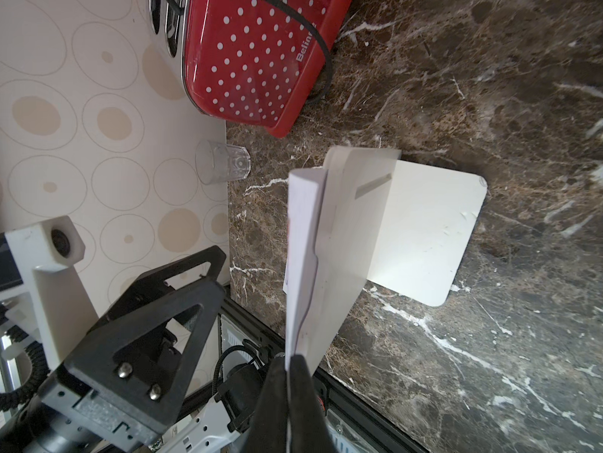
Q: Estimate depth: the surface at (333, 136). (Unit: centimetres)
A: 38cm
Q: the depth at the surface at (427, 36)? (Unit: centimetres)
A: 28cm
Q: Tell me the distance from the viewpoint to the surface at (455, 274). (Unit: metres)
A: 0.29m
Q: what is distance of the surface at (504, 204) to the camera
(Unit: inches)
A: 10in
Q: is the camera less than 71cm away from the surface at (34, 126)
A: Yes
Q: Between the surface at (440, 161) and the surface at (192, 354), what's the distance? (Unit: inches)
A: 12in
